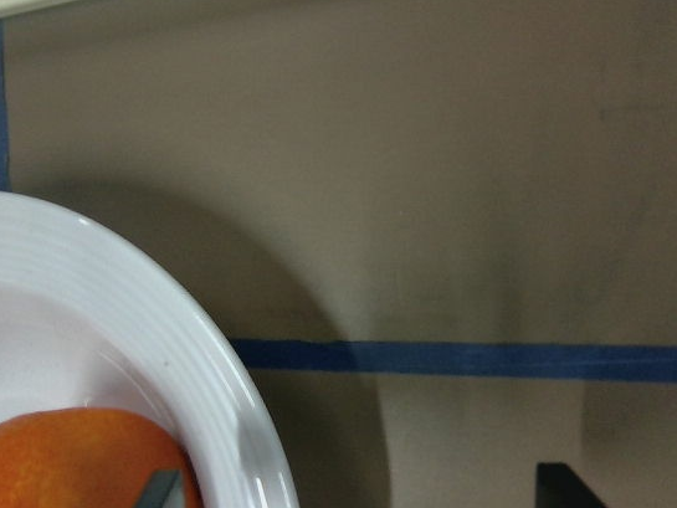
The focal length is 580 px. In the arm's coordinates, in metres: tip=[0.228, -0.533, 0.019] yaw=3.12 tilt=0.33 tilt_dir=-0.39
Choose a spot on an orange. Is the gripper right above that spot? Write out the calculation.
Orange: at (50, 482)
Spot straight below the gripper: (372, 454)
Offset right in the picture ≈ -0.078 m
Offset up in the picture ≈ 0.002 m
Picture right, in the arm's axes = (cos(yaw), sin(yaw)) = (cos(3.12), sin(3.12)) = (-1.000, 0.022)
Picture up, in the arm's axes = (-sin(yaw), cos(yaw)) = (-0.022, -1.000)
Move = offset right * picture right + offset up * picture up = -0.078 * (-1.000, 0.022) + 0.002 * (-0.022, -1.000) = (0.078, -0.004) m
Goal = tip + move = (0.228, -0.533) + (0.078, -0.004) = (0.306, -0.537) m
Distance to move = sqrt(0.078^2 + (-0.004)^2) = 0.078 m
Lined up (within 0.02 m)? 0.078 >= 0.02, so no
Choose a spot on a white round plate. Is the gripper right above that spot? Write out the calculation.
White round plate: at (41, 313)
Spot straight below the gripper: (372, 454)
Offset right in the picture ≈ -0.105 m
Offset up in the picture ≈ 0.047 m
Picture right, in the arm's axes = (cos(yaw), sin(yaw)) = (cos(3.12), sin(3.12)) = (-1.000, 0.022)
Picture up, in the arm's axes = (-sin(yaw), cos(yaw)) = (-0.022, -1.000)
Move = offset right * picture right + offset up * picture up = -0.105 * (-1.000, 0.022) + 0.047 * (-0.022, -1.000) = (0.104, -0.049) m
Goal = tip + move = (0.228, -0.533) + (0.104, -0.049) = (0.332, -0.582) m
Distance to move = sqrt(0.104^2 + (-0.049)^2) = 0.115 m
Lined up (within 0.02 m)? 0.115 >= 0.02, so no
